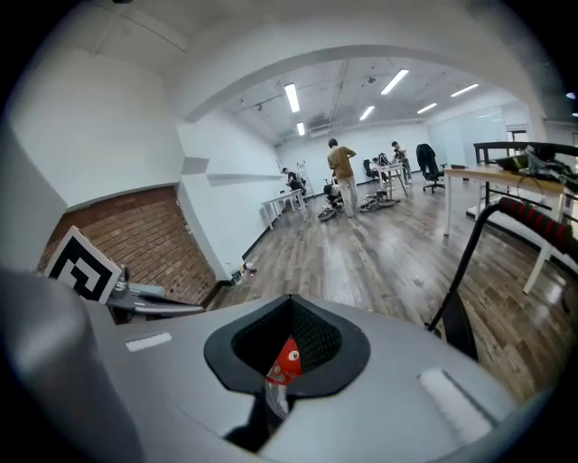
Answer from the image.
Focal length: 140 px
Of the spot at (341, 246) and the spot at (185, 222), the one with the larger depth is the spot at (341, 246).
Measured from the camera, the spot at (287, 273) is 1.5 metres away.
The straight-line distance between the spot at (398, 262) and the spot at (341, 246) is 0.7 metres.
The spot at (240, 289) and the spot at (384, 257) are 1.6 metres apart.
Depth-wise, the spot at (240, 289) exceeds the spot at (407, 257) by 0.4 metres.
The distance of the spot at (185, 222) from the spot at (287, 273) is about 1.3 metres.
